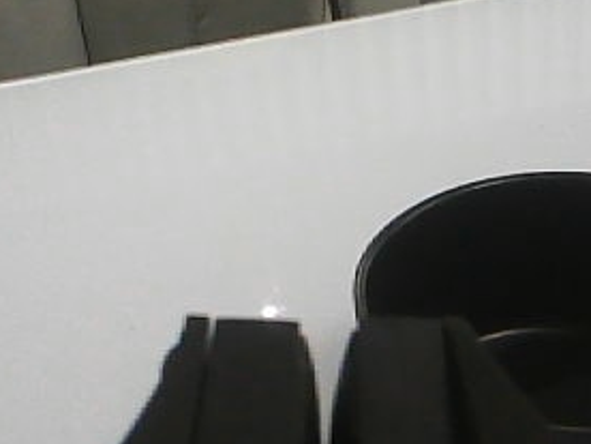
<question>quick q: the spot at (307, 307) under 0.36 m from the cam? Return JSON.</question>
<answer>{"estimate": false}</answer>
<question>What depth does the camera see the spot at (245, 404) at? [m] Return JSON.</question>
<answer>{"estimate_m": 0.097}</answer>
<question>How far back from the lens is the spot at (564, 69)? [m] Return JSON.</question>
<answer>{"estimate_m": 0.790}</answer>
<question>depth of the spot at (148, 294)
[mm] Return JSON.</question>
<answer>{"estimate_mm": 592}</answer>
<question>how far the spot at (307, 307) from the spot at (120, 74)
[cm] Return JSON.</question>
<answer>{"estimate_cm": 37.8}</answer>
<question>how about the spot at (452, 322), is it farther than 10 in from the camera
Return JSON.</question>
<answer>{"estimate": false}</answer>
